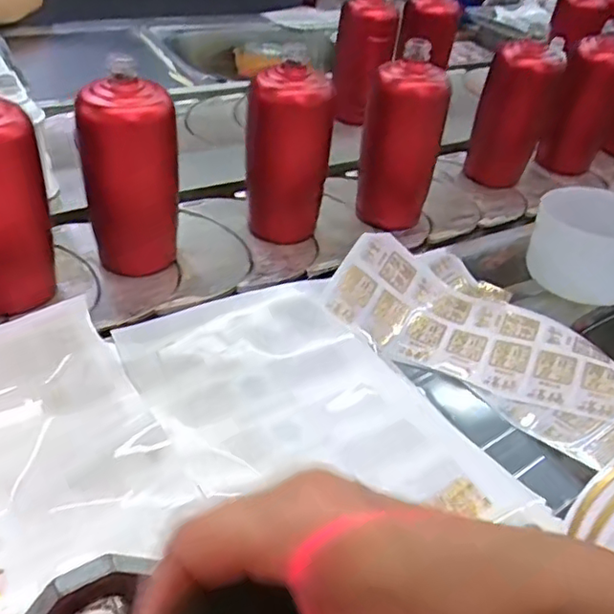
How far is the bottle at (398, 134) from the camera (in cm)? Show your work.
Opposite edges: (423, 38), (382, 230)
Actual span ≈ 21.4 cm
Span in the image = √((423 − 382)² + (230 − 38)²) = 196 px
Focal length ≈ 610 px
Distance = focal length × actual span / span in the image = 610 × 21.4 / 196 = 66.6 cm
